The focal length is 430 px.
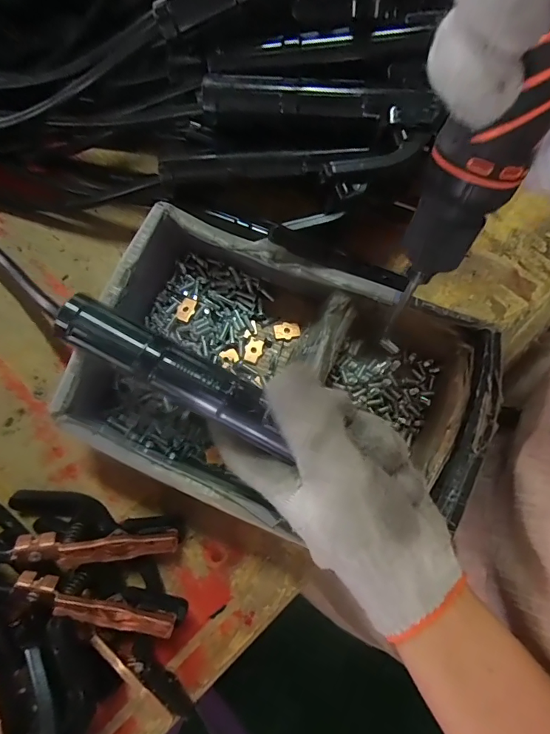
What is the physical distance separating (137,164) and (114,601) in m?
0.344

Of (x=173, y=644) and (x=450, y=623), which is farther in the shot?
(x=173, y=644)

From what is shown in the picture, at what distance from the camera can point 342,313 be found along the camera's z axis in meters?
0.297

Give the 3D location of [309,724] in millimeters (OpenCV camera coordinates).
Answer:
(68, 706, 856)

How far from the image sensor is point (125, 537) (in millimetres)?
272

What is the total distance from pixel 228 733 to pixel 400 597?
0.895 meters

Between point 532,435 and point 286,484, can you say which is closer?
point 286,484

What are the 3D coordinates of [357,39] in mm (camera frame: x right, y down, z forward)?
(53, -212, 280)

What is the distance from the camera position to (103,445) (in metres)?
0.257

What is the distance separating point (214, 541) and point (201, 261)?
213 mm

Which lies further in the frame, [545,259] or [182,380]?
[545,259]

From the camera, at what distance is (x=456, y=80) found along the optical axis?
0.149 m

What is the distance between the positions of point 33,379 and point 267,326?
18.5 centimetres

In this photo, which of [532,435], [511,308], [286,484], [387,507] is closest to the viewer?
[387,507]

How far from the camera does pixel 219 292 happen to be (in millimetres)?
342

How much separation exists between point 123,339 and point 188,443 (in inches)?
3.94

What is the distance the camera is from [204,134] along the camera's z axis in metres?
0.314

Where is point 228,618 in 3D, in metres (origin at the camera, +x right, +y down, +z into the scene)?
(-0.031, 0.169, 0.290)

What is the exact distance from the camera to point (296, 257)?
0.989 ft

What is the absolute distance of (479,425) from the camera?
10.57 inches

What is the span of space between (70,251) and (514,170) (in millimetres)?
328

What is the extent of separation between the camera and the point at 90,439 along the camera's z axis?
0.256 metres

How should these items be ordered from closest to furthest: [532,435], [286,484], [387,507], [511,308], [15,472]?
[387,507] < [286,484] < [532,435] < [15,472] < [511,308]
